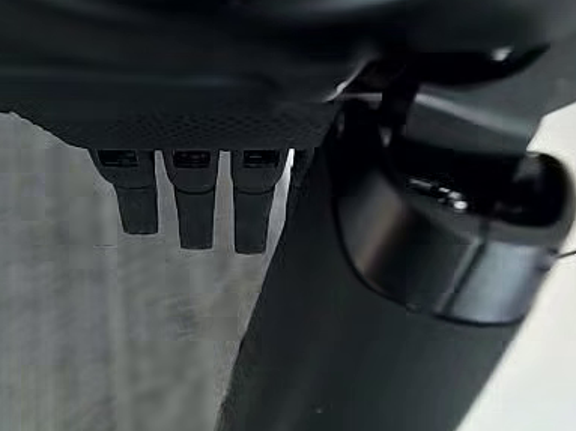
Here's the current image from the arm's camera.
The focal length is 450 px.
Which has more distance from the camera: the spot at column 269, row 18 or the spot at column 157, row 302? the spot at column 157, row 302
whats closer to the camera the spot at column 257, row 23 or the spot at column 306, row 105 the spot at column 257, row 23
The spot at column 336, row 385 is how far from the camera? Use centimeters. 6.8 cm
distance from camera to the spot at column 154, row 131? Use centimeters. 8.1 cm
I'm checking: the spot at column 0, row 102 further than 11 cm from the camera? no
